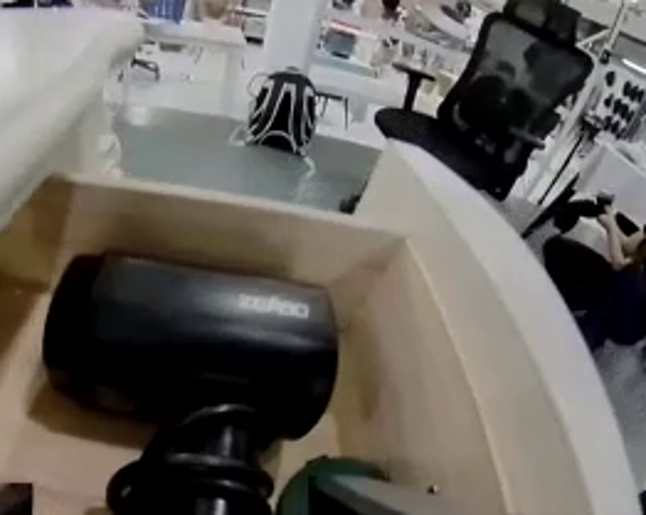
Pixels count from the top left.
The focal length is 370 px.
- How far away does the spot at (412, 462) sit from the point where this was shot in meters? Number only.
= 0.164
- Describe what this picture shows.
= A black hair dryer lies in an open light wooden drawer, with a black office chair, a black and white bag, and a bright room with white tables behind it.
- Who is nearer to the camera, the black hair dryer seen at (191, 343) or the spot at (102, 43)?
= black hair dryer seen at (191, 343)
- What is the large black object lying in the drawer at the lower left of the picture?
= a hair dryer
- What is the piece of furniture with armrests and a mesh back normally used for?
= sitting on
